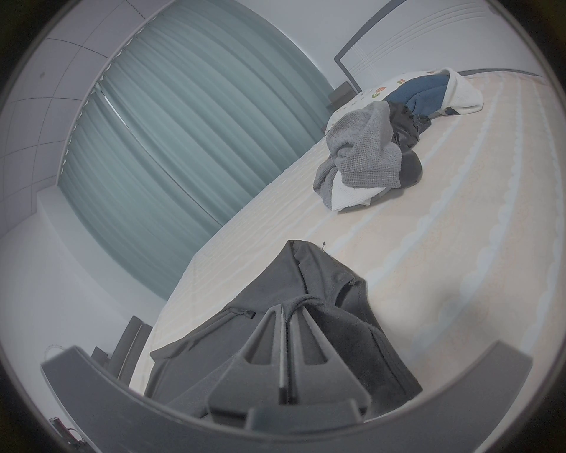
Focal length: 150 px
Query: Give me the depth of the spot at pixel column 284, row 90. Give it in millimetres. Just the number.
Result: 1073
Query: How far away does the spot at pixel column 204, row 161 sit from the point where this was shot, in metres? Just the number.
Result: 1.211
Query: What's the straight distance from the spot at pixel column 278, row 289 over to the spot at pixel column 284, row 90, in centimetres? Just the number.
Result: 155.4
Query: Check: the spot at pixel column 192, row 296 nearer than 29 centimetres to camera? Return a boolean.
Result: False
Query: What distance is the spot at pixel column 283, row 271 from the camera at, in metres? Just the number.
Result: 0.225
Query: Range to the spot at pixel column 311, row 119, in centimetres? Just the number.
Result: 121.9
